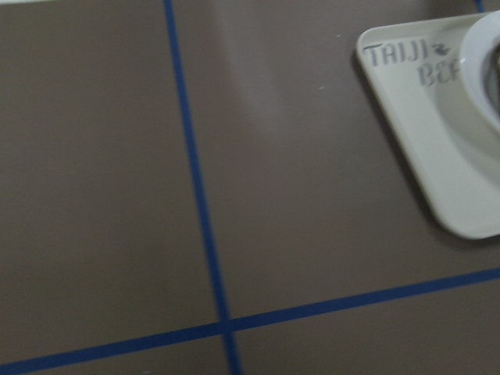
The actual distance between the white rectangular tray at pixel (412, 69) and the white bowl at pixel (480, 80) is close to 7.1 cm.
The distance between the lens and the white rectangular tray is 40.9 cm.
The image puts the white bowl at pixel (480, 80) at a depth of 39.4 cm.
